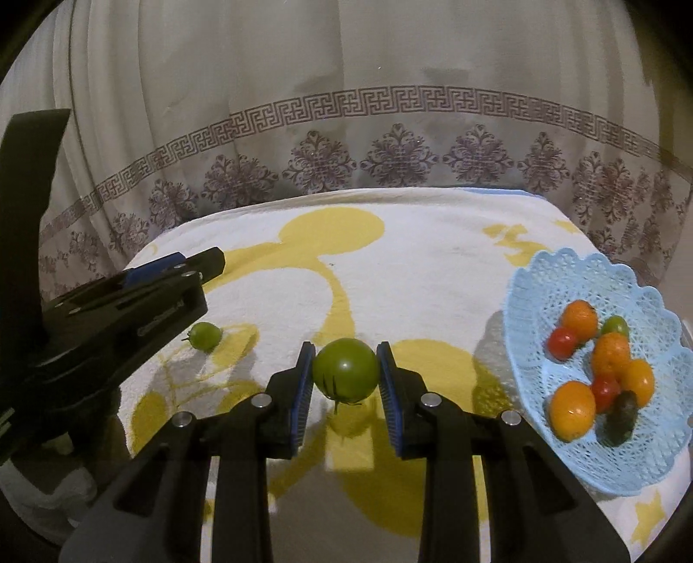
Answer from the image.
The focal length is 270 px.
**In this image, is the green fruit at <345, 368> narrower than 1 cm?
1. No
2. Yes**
1

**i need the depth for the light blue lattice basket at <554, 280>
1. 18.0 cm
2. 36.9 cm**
1

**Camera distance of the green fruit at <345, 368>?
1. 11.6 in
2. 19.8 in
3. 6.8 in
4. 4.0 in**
4

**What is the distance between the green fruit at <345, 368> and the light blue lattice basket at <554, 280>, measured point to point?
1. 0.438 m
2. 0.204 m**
2

